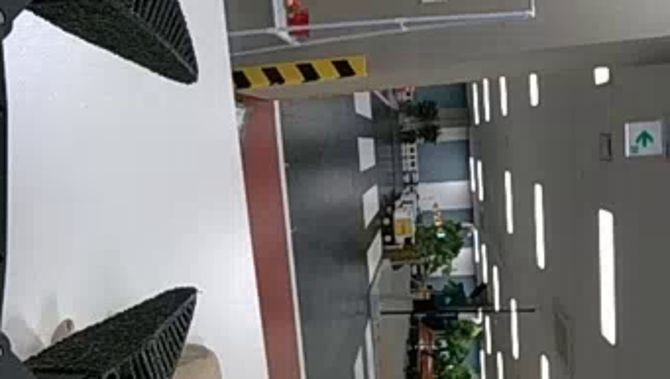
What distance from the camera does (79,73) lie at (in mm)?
362

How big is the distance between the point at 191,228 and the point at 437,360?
10.582 metres

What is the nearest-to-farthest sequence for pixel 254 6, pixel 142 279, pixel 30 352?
pixel 30 352
pixel 142 279
pixel 254 6

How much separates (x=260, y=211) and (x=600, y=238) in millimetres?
3380

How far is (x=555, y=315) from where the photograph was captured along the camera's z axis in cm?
565.7

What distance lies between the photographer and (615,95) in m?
3.485

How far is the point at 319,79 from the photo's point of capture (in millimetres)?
2221

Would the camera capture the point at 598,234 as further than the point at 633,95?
Yes

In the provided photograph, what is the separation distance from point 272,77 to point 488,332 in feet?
30.159

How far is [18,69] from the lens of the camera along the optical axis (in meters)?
0.311

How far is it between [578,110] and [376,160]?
471.3 centimetres

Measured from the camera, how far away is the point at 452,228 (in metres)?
9.018

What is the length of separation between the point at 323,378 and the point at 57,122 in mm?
4028

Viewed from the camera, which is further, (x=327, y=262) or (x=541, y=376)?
(x=541, y=376)

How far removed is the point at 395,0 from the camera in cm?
209.1

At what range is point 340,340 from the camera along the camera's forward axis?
472.0 centimetres

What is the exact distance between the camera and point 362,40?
2150 mm

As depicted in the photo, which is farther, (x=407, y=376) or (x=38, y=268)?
(x=407, y=376)

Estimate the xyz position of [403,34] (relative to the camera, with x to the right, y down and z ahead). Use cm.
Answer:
(34.7, -77.8, 210.0)

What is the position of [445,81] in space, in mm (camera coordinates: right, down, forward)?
(715, -701, 2705)

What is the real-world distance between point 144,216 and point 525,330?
828.8cm

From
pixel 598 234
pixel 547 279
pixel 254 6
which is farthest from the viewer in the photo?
pixel 547 279

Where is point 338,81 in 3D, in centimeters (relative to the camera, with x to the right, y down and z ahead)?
(2.6, -60.5, 237.5)
